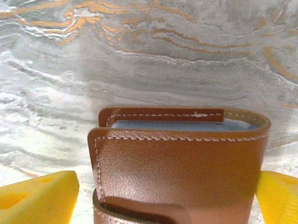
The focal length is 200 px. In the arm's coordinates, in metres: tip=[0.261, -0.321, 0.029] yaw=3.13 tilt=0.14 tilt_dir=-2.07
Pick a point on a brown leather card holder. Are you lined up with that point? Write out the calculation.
Brown leather card holder: at (176, 173)
Going straight down, the gripper lands at: (166, 182)
Gap right in the picture ≈ 0.004 m
Gap up in the picture ≈ 0.012 m
Picture right, in the arm's axes = (cos(yaw), sin(yaw)) = (cos(3.13), sin(3.13)) = (-1.000, 0.012)
Picture up, in the arm's axes = (-sin(yaw), cos(yaw)) = (-0.012, -1.000)
Move = gap right × picture right + gap up × picture up = 0.004 × (-1.000, 0.012) + 0.012 × (-0.012, -1.000) = (-0.004, -0.012) m
Goal = tip + move = (0.261, -0.321) + (-0.004, -0.012) = (0.257, -0.333) m
Length of the move = √((-0.004)² + (-0.012)²) = 0.013 m
Lined up (within 0.02 m)? 0.013 < 0.02, so yes
